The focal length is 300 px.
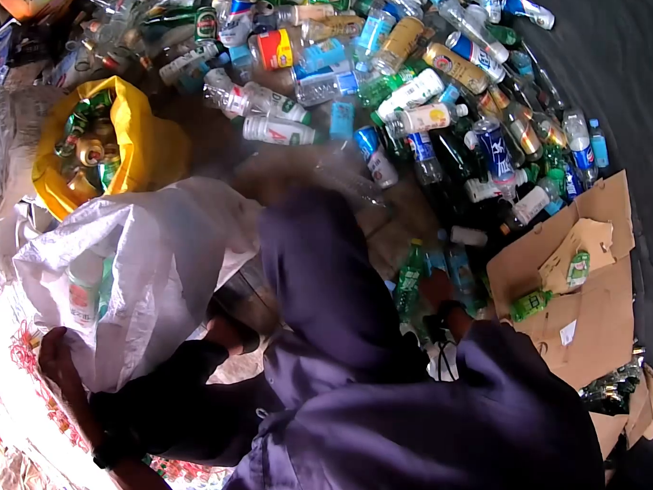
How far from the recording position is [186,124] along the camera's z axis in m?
0.693

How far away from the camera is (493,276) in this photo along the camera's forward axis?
2.258 ft

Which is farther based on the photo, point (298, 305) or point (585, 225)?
point (585, 225)

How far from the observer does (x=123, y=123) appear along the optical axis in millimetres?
487

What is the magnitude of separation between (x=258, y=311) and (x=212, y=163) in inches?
16.58

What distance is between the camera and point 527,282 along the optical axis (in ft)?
2.289

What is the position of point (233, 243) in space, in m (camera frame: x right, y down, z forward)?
(-0.204, -0.004, 0.622)

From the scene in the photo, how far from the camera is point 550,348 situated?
0.751m

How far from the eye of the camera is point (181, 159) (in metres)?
0.702

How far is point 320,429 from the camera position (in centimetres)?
27.0

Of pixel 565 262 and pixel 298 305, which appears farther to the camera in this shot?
pixel 565 262

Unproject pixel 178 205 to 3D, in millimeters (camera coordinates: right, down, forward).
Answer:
(-276, -74, 496)

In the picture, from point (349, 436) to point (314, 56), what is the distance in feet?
2.424

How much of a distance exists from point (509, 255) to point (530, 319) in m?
0.281

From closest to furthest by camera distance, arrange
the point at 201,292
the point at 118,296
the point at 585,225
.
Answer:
the point at 118,296, the point at 201,292, the point at 585,225

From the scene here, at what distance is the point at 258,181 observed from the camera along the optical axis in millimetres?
732

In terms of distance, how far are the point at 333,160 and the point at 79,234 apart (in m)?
0.596

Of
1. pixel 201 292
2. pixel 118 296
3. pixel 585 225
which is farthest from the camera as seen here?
pixel 585 225

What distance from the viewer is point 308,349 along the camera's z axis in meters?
0.415

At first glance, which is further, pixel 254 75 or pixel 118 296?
pixel 254 75

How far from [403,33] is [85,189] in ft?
2.753

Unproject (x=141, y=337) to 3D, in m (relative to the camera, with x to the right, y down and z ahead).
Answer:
(-0.262, 0.129, 0.342)

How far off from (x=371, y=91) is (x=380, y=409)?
72.6 cm
